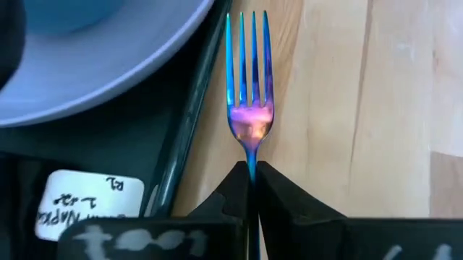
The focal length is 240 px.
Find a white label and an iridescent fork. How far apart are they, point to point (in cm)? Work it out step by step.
White label: pixel (84, 195), depth ~ 11.6 cm
Iridescent fork: pixel (249, 118), depth ~ 10.7 cm
Offset across the image ~ 9.1 cm
Depth offset = 11.6 - 10.7 = 0.9 cm
Total distance = sqrt(offset across the image**2 + depth offset**2) = sqrt(9.1**2 + 0.9**2) = 9.1 cm
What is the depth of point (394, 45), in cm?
15.5
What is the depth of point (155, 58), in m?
0.111
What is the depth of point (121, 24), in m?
0.152
